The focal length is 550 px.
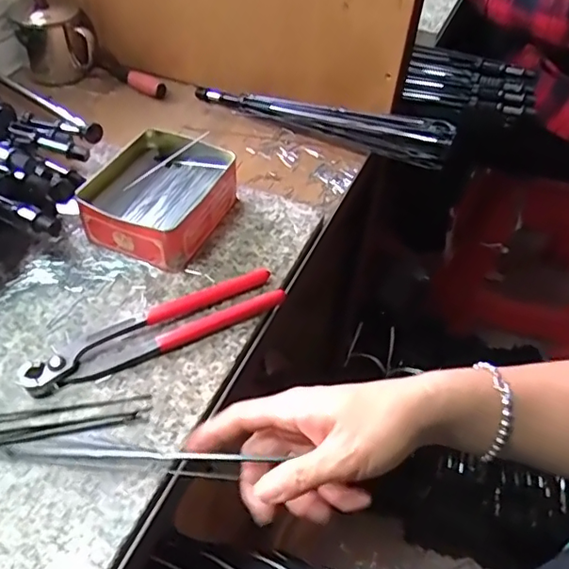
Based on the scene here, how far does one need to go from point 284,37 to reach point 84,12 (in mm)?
257

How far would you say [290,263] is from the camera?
0.48 meters

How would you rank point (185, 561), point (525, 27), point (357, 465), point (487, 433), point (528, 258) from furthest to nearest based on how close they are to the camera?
point (528, 258), point (525, 27), point (185, 561), point (487, 433), point (357, 465)

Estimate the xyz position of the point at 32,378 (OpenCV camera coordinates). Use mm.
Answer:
(-174, 65, 381)

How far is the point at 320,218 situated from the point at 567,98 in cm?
64.5

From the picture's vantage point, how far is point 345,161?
61.8 centimetres

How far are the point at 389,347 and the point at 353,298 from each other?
12.5 centimetres

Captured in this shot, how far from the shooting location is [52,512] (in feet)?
1.10

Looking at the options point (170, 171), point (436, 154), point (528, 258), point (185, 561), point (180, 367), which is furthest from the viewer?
point (528, 258)

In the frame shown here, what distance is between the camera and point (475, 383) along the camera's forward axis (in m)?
0.35

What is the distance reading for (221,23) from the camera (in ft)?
2.13

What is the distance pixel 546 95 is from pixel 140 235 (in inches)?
30.43

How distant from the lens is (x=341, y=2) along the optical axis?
56.1cm

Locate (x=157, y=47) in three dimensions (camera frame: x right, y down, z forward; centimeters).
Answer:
(-16.3, -30.4, 70.9)

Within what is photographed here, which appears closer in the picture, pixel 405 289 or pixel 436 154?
pixel 436 154

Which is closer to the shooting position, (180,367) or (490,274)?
(180,367)

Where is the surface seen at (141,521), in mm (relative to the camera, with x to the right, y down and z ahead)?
(-87, 145, 337)

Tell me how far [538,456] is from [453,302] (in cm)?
126.6

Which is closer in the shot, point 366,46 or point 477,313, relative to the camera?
point 366,46

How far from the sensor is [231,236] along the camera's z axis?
49.8 centimetres

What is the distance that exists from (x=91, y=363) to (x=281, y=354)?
73.4cm

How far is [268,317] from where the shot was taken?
1.472 feet

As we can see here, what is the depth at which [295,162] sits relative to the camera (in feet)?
2.03
